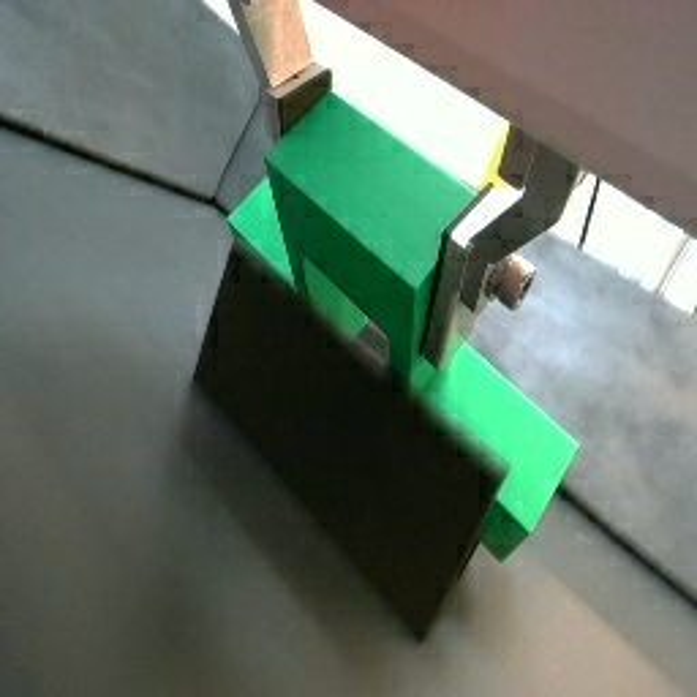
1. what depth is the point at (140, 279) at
9.3 inches
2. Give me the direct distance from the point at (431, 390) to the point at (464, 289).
3.0 inches
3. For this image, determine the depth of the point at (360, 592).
5.3 inches
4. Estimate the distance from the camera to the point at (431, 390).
8.5 inches
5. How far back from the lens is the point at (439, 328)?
6.5 inches
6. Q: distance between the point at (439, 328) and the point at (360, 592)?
3.1 inches
